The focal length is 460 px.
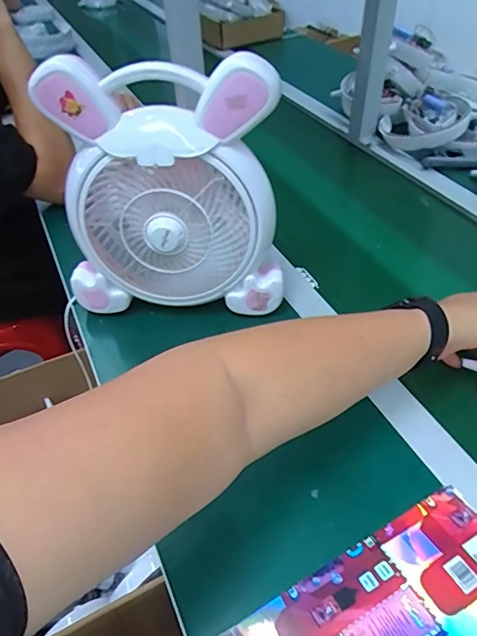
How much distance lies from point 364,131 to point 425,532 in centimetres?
70.1

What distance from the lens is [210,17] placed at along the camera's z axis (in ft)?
4.06

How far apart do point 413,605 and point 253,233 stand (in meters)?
0.35

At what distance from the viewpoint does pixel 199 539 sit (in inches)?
15.92

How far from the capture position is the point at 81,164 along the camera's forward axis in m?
0.45

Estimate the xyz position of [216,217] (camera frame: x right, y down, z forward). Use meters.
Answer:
(-0.023, -0.104, 0.481)

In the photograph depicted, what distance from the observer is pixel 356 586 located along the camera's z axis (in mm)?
356

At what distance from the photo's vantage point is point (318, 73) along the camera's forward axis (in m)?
1.37

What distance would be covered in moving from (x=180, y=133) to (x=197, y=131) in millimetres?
17

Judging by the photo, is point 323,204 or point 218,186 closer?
point 218,186

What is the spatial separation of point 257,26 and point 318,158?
58.2cm

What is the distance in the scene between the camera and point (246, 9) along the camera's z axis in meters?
1.18

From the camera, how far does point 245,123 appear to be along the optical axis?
0.42m

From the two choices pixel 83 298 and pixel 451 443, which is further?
pixel 83 298

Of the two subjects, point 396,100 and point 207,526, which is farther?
point 396,100

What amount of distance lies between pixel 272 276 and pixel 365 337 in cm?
19.5

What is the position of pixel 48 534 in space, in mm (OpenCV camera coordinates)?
(-80, 91, 195)

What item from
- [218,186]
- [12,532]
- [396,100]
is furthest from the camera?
[396,100]

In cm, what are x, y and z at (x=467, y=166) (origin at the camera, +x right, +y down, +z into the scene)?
(38.3, -25.3, 77.5)

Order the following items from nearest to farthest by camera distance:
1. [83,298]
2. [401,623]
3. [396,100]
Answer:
[401,623]
[83,298]
[396,100]

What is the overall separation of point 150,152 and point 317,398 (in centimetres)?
25.9

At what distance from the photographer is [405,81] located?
2.817 ft

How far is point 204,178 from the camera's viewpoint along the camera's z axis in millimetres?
453
